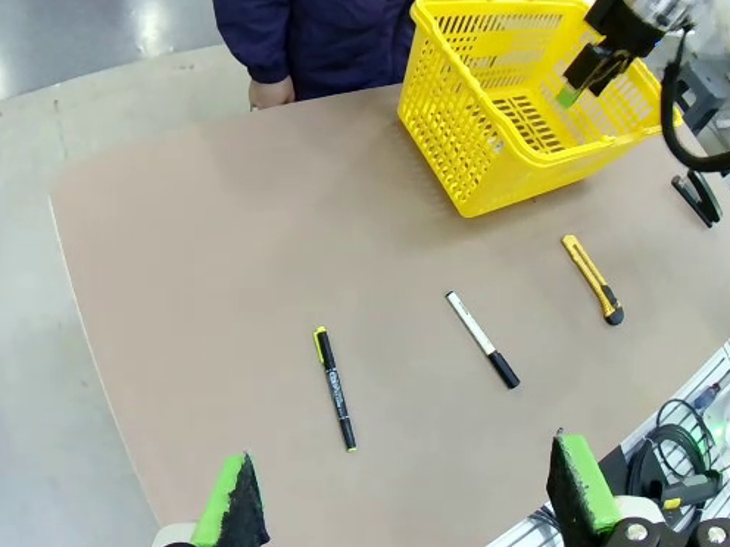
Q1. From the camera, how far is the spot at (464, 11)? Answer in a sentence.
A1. The camera is 61.2 cm from the spot at (464, 11).

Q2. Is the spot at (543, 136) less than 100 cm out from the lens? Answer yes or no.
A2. yes

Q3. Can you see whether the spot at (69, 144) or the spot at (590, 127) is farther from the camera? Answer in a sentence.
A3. The spot at (69, 144) is further.

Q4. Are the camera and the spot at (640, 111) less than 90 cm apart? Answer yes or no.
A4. yes

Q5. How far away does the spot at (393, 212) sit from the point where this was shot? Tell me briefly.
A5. About 66.2 cm.

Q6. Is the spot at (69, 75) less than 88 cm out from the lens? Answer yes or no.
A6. no

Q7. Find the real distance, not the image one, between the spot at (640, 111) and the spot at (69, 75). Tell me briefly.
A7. Around 183.6 cm.

